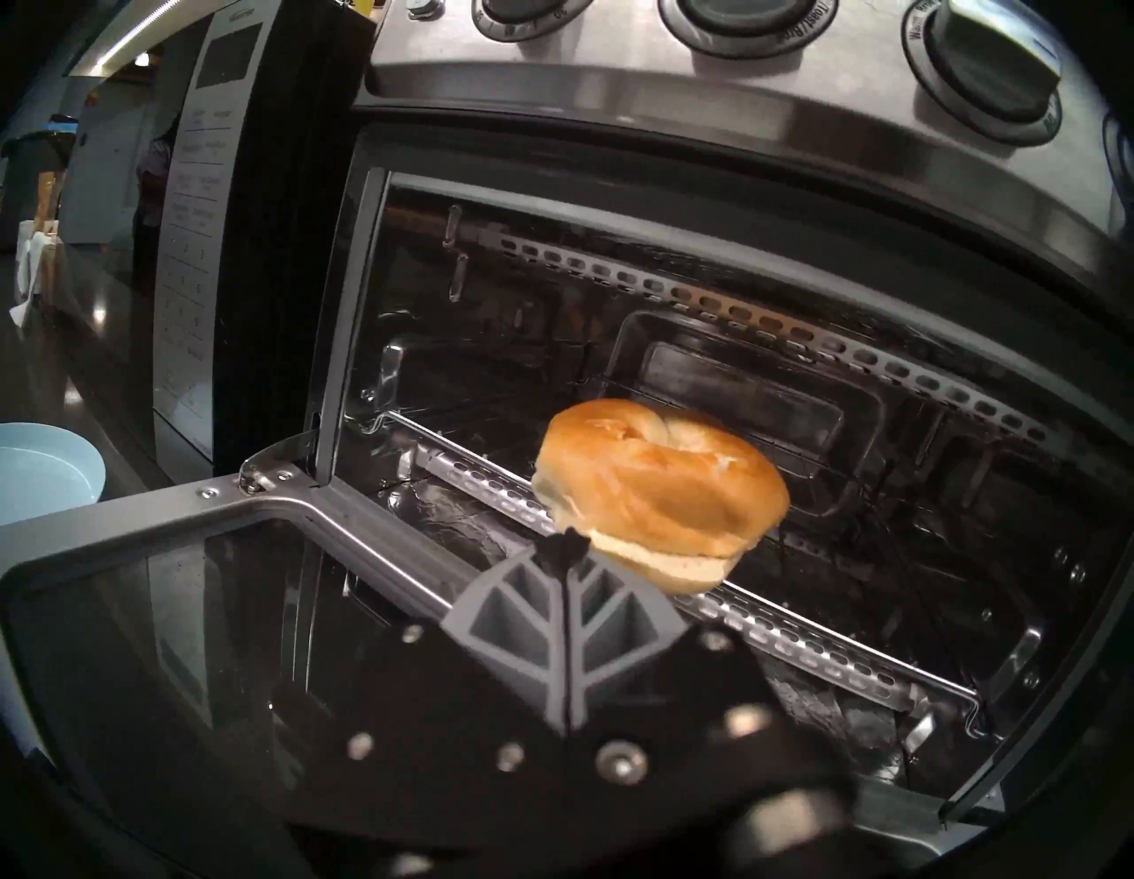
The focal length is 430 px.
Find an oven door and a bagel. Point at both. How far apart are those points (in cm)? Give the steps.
Oven door: at (184, 521), depth ≈ 15.6 cm
Bagel: at (659, 492), depth ≈ 12.7 cm
Offset across the image ≈ 18.6 cm
Depth offset = 15.6 − 12.7 = 2.9 cm
Distance = √(offset across the image² + depth offset²) = √(18.6² + 2.9²) = 18.8 cm
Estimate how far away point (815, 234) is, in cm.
11.1
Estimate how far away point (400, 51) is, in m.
0.142
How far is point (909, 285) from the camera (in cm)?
10.4
